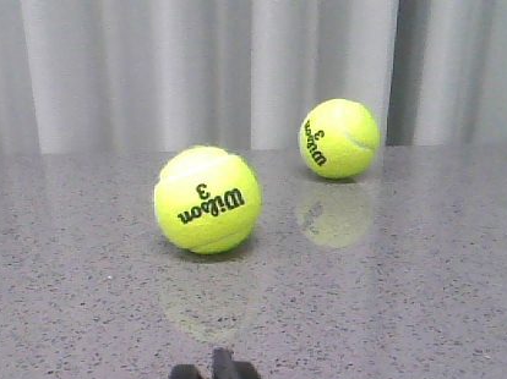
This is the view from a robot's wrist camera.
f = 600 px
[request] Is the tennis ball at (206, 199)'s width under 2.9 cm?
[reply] no
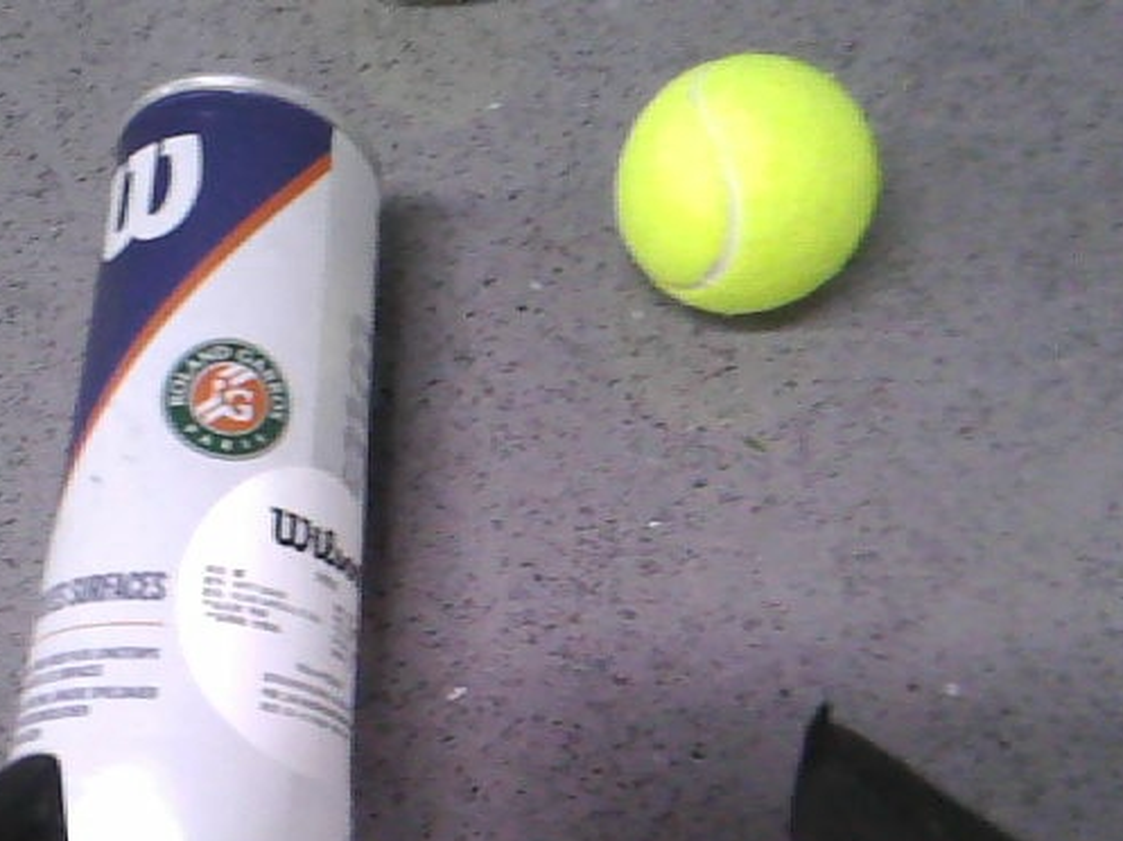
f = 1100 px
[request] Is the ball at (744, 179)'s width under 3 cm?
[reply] no
